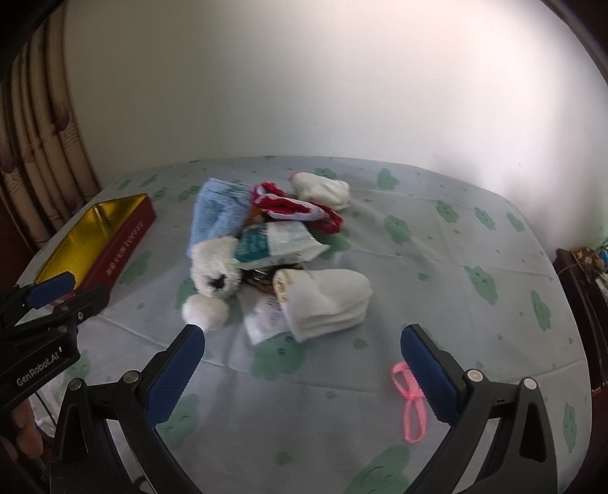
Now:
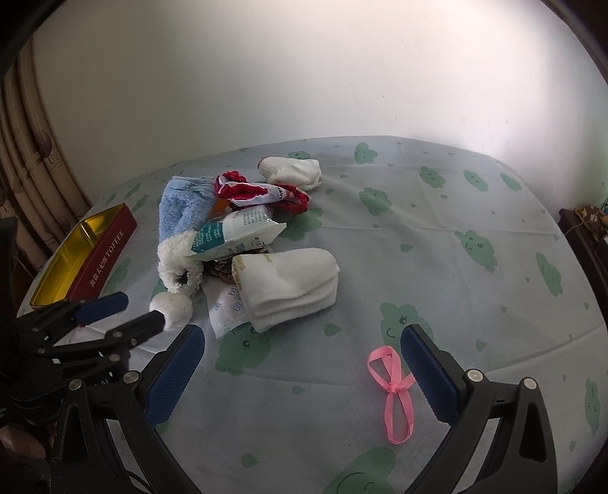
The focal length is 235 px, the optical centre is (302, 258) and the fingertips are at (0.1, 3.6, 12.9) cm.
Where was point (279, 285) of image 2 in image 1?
[322, 301]
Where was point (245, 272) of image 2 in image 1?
[293, 287]
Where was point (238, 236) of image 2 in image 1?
[284, 251]
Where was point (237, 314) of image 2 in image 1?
[275, 323]
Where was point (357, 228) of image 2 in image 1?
[382, 254]
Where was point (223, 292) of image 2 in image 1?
[260, 301]
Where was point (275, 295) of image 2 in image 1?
[320, 311]
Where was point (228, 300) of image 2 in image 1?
[266, 309]
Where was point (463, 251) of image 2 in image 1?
[470, 284]
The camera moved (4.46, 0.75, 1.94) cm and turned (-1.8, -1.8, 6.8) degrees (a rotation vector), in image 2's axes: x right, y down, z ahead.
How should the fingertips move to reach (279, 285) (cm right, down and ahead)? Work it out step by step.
In image 1: (322, 301)
Lens distortion: small
With the camera's turn undone = (322, 301) rotated by (1.8, 1.8, -6.8) degrees = (334, 290)
Parallax in x = 334 - 279 = 55 px
Pixels from centre = 334 - 302 = 32 px
Depth = (focal length * move right - pixels from centre * move ahead) / parallax = (235 * 4.46 - 32 * 1.94) / 55 = (1048.1 - 62.08) / 55 = 986.02 / 55 = 17.9 cm
Right of the camera = (x - centre x) * depth / focal length = (279 - 302) * 17.9 / 235 = -1.8 cm
Down from the camera = (y - centre y) * depth / focal length = (285 - 258) * 17.9 / 235 = 2.1 cm
Offset = (right, down, depth) - fingertips = (-1.8, 2.1, 17.9) - (0.1, 3.6, 12.9) = (-1.9, -1.5, 5.0) cm
Is that point where the fingertips would close? no
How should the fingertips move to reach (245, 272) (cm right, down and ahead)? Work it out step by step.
In image 1: (293, 287)
Lens distortion: small
With the camera's turn undone = (293, 287) rotated by (1.8, 1.8, -6.8) degrees = (303, 280)
Parallax in x = 303 - 245 = 58 px
Pixels from centre = 303 - 302 = 1 px
Depth = (focal length * move right - pixels from centre * move ahead) / parallax = (235 * 4.46 - 1 * 1.94) / 58 = (1048.1 - 1.94) / 58 = 1046.16 / 58 = 18.0 cm
Right of the camera = (x - centre x) * depth / focal length = (245 - 302) * 18.0 / 235 = -4.4 cm
Down from the camera = (y - centre y) * depth / focal length = (272 - 258) * 18.0 / 235 = 1.1 cm
Offset = (right, down, depth) - fingertips = (-4.4, 1.1, 18.0) - (0.1, 3.6, 12.9) = (-4.5, -2.5, 5.1) cm
Is that point where the fingertips would close? no
